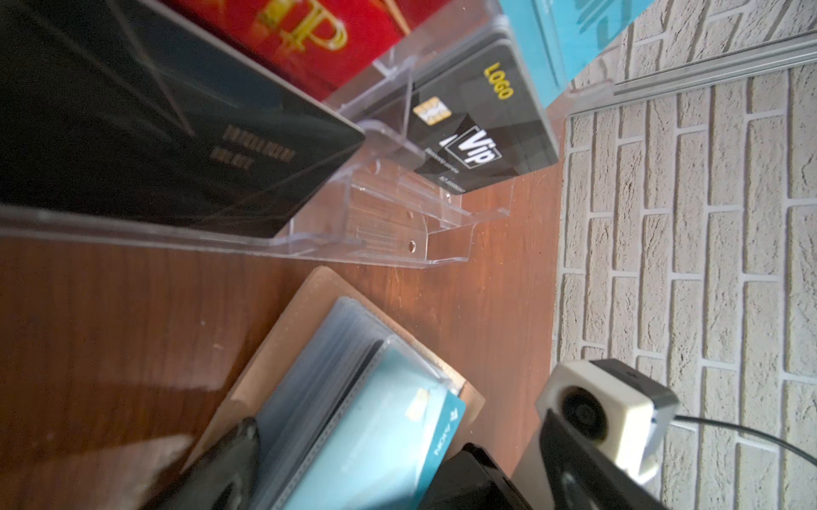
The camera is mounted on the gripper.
How big a vertical shift, in the gripper's frame, aims the gripper at the teal credit card at 388,432? Use millimetres. A rough figure will do. Answer in JSON. Count up as positive.

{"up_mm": -5}

What is the lateral distance, with direction, from the gripper tips to the teal credit card at 388,432? Use millimetres. A rough figure will do. Answer in JSON. Count left as positive.

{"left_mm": 3}

Need depth of the teal credit card at 388,432 from the camera. Use millimetres. A rough figure will do. Answer in JSON.

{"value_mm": 99}

